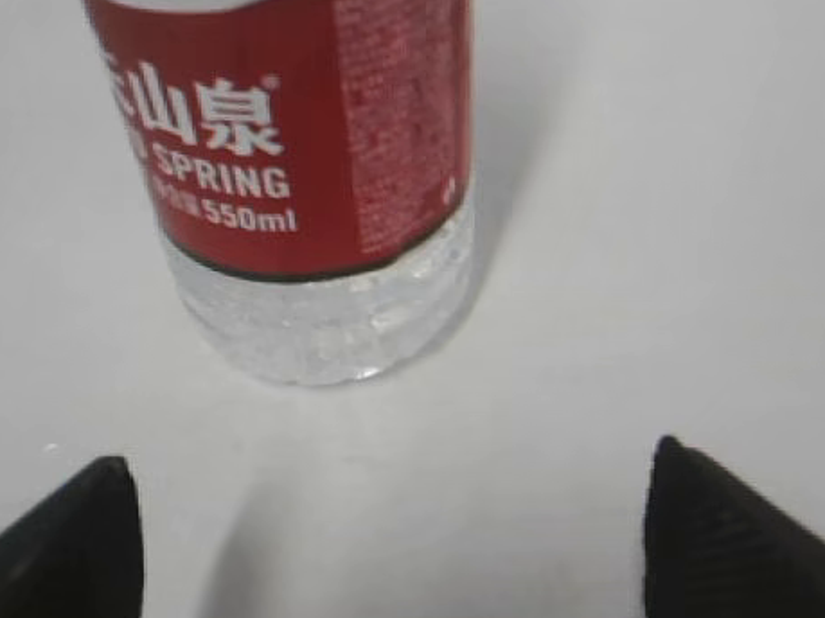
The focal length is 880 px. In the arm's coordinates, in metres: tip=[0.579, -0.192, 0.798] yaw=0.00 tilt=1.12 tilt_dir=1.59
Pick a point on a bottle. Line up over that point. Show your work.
Bottle: pixel (286, 65)
Going straight down, the gripper lands at: (399, 612)
Gap right in the image: about -0.013 m
Gap up in the image: about 0.049 m
Image right, in the arm's axes = (cos(yaw), sin(yaw)) = (cos(0.00), sin(0.00)) = (1.000, 0.000)
Image up, in the arm's axes = (-sin(yaw), cos(yaw)) = (0.000, 1.000)
Move = gap right * image right + gap up * image up = -0.013 * (1.000, 0.000) + 0.049 * (0.000, 1.000) = (-0.013, 0.049) m
Target = tip + move = (0.579, -0.192) + (-0.013, 0.049) = (0.566, -0.143) m
Distance to move = sqrt((-0.013)^2 + 0.049^2) = 0.051 m
Lined up before the move (within 0.02 m)? 0.051 >= 0.02, so no
